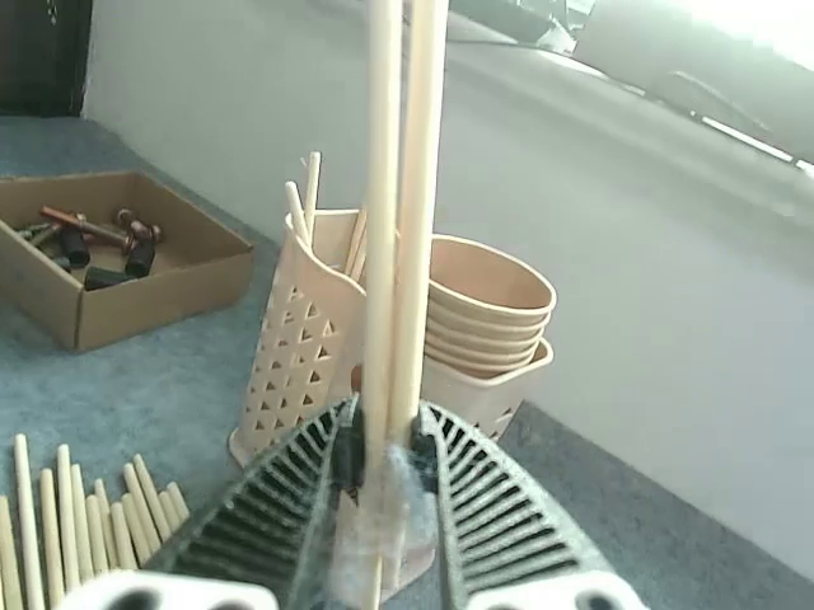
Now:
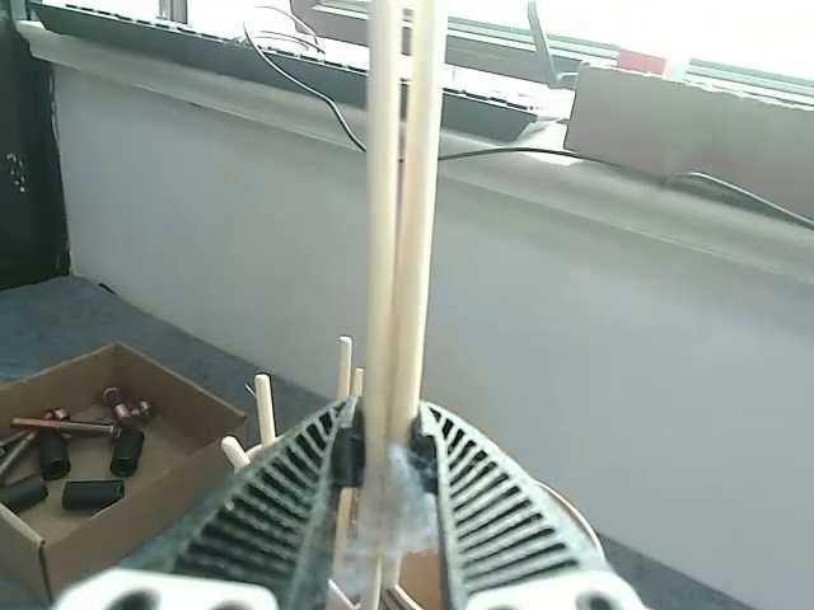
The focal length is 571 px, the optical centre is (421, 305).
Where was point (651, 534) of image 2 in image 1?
[577, 408]
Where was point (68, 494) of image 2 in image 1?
[89, 277]
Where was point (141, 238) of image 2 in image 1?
[161, 91]
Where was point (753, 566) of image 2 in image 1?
[654, 441]
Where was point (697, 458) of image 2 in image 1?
[627, 345]
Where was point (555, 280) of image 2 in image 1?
[542, 178]
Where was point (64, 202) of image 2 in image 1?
[88, 44]
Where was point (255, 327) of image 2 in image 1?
[259, 191]
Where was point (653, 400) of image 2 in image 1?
[601, 293]
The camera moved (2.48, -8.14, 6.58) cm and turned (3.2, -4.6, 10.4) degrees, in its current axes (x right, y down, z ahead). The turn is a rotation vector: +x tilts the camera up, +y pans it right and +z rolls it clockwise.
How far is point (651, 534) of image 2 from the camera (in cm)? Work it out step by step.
Match in image 1: (577, 408)
Lens distortion: small
Without the rotation = (577, 408) rotated by (-3.2, 4.6, -10.4) degrees = (649, 409)
Shift in y = 409 - 534 = -125 px
Pixels from centre = 409 - 305 = 104 px
Depth = (focal length * move down - pixels from centre * move ahead) / shift = (571 * (-8.14) - 104 * 6.58) / (-125) = (-4647.94 - 684.32) / (-125) = -5332.26 / (-125) = 42.7 cm
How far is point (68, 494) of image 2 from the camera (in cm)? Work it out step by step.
Match in image 1: (89, 277)
Lens distortion: small
Without the rotation = (89, 277) rotated by (-3.2, 4.6, -10.4) degrees = (150, 363)
Shift in y = 363 - 494 = -131 px
Pixels from centre = 363 - 305 = 58 px
Depth = (focal length * move down - pixels from centre * move ahead) / shift = (571 * (-8.14) - 58 * 6.58) / (-131) = (-4647.94 - 381.64) / (-131) = -5029.58 / (-131) = 38.4 cm
